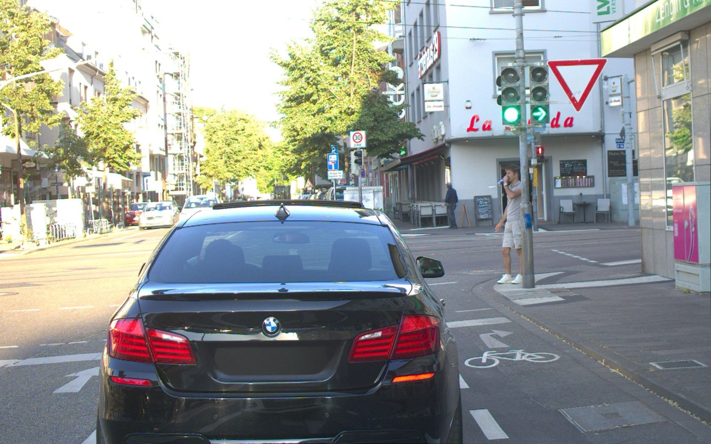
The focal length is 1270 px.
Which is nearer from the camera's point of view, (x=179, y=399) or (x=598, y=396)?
(x=179, y=399)

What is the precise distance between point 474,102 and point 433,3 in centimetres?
1098

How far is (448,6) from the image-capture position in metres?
51.1

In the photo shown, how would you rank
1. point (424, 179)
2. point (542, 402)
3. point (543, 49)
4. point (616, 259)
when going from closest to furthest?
point (542, 402), point (616, 259), point (543, 49), point (424, 179)

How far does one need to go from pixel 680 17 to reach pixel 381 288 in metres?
10.8

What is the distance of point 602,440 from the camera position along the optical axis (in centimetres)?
762

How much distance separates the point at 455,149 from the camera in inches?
1944

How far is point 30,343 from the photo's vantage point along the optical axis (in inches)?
523

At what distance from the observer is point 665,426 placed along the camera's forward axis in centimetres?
785

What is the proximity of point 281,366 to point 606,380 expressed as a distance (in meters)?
4.56

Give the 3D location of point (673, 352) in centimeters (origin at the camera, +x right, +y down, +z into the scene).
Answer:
(267, 112, 1060)

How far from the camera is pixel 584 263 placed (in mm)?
22825

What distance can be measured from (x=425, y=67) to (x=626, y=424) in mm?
54366

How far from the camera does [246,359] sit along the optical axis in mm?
5835

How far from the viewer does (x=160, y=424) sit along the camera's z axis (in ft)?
18.5

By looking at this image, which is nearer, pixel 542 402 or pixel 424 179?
pixel 542 402

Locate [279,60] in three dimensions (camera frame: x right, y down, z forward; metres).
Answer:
(-2.90, -6.15, 50.12)

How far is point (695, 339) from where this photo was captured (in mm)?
11260

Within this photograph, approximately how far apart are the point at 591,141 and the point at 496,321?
33.7m

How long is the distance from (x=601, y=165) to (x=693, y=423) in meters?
39.8

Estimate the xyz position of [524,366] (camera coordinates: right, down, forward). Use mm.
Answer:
(1429, 1239, 10603)

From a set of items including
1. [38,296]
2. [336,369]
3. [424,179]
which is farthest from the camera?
[424,179]

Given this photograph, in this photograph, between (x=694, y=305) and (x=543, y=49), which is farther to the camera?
(x=543, y=49)
